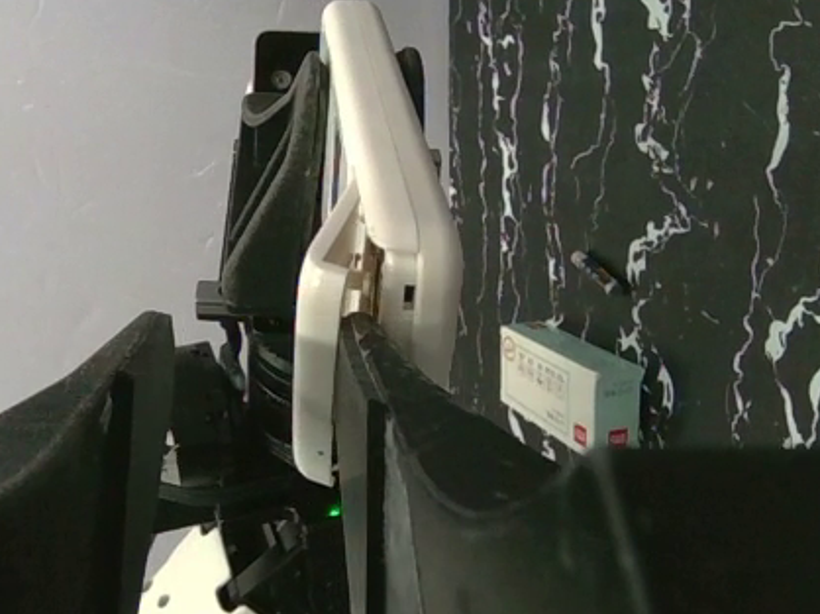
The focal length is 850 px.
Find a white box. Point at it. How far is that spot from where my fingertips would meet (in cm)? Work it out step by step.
Where the fingertips would meet: at (248, 331), depth ≈ 14.9 cm
White box: at (571, 383), depth ≈ 51.9 cm
Forward = object depth - fingertip depth = 51.9 - 14.9 = 37.0 cm
Right of the fingertips ≈ 17.8 cm
Down from the fingertips ≈ 7.6 cm
Total distance = √(forward² + right² + down²) = √(37.0² + 17.8² + 7.6²) = 41.8 cm
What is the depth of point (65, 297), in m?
0.687
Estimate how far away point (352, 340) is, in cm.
12.7
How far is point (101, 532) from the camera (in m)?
0.098
